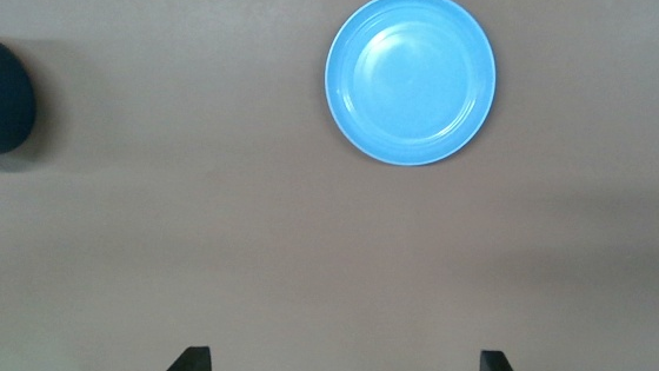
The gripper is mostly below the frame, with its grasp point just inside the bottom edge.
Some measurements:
To be level with the blue plate @ [408, 75], the gripper must still advance 40 centimeters.
Laterally, the blue plate @ [408, 75] lies away from the gripper tips by 5 centimeters to the right.
